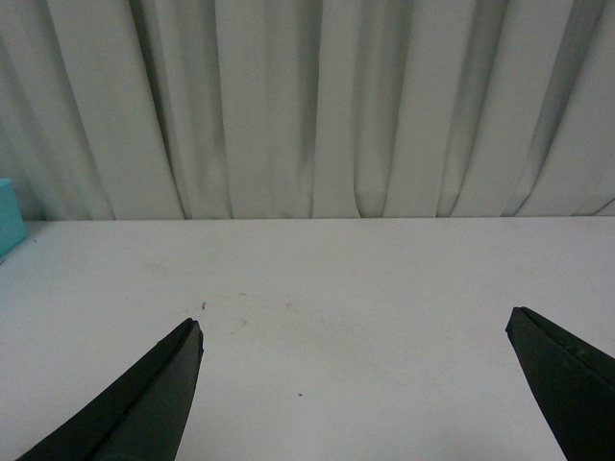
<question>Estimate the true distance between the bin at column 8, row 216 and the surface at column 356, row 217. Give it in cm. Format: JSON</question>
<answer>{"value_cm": 55.6}</answer>
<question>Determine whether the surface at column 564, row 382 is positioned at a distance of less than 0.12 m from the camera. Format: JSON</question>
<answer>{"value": true}</answer>
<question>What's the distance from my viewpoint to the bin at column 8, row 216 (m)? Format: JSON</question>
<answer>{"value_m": 0.595}</answer>
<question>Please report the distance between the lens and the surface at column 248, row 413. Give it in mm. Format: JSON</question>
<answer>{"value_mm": 364}</answer>
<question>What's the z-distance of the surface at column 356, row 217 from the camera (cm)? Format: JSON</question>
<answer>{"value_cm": 64.6}</answer>
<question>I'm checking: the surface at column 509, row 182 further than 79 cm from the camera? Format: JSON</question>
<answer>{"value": false}</answer>
